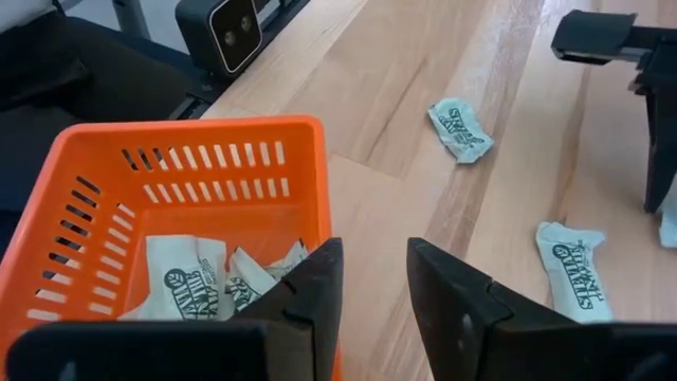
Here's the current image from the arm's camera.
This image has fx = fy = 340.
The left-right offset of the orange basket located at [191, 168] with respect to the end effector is 8.3cm to the left.
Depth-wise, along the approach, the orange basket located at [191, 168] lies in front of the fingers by 6.4cm.
